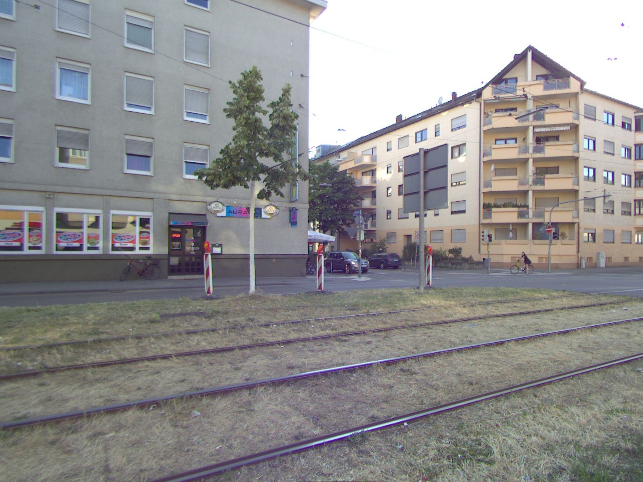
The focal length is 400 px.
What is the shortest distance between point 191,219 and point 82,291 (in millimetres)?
6007

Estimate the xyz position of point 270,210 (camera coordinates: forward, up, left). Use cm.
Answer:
(2134, 159, 270)

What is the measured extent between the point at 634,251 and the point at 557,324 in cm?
4327

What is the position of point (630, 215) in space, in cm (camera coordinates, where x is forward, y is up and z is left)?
(3934, 257, -3197)

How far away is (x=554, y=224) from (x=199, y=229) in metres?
30.0

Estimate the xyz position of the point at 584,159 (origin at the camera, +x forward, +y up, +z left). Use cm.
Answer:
(3571, 727, -2451)

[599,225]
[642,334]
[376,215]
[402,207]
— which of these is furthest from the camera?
[376,215]

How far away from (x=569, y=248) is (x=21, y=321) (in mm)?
38681

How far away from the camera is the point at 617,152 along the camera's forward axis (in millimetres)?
40599

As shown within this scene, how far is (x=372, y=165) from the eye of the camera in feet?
171

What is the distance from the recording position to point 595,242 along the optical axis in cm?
3650

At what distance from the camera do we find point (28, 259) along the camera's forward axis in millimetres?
16557

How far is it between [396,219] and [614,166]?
22.9 meters

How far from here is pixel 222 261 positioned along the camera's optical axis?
20.3 metres

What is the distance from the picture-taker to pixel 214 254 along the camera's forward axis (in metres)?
20.0

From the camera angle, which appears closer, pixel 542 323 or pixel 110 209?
pixel 542 323

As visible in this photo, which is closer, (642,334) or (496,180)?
(642,334)

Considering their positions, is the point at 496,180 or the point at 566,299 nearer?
the point at 566,299

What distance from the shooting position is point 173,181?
62.7ft

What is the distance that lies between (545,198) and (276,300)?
34445mm

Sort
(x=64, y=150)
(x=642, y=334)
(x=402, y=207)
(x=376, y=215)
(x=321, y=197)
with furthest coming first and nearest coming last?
(x=376, y=215)
(x=321, y=197)
(x=64, y=150)
(x=402, y=207)
(x=642, y=334)

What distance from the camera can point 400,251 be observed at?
4187 centimetres

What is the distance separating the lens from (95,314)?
25.1ft
